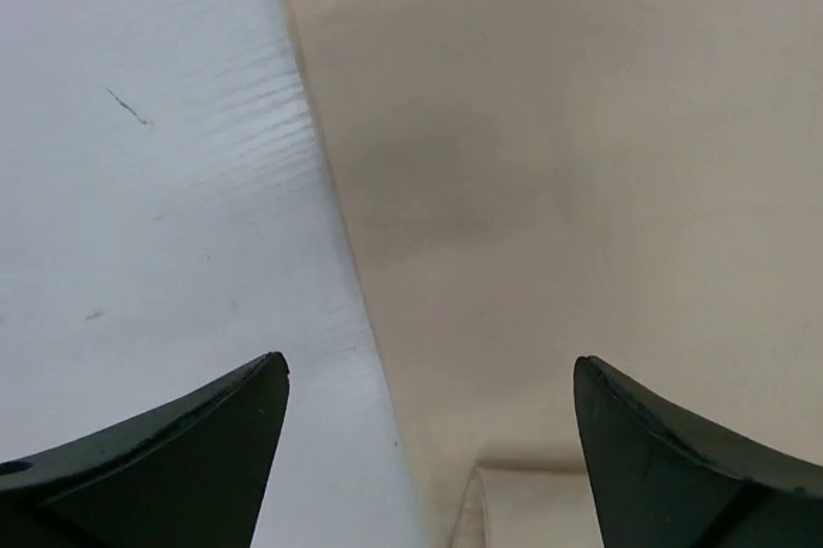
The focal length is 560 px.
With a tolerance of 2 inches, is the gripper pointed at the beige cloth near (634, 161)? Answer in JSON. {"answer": false}
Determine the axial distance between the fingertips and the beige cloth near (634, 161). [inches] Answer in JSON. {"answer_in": 3.9}
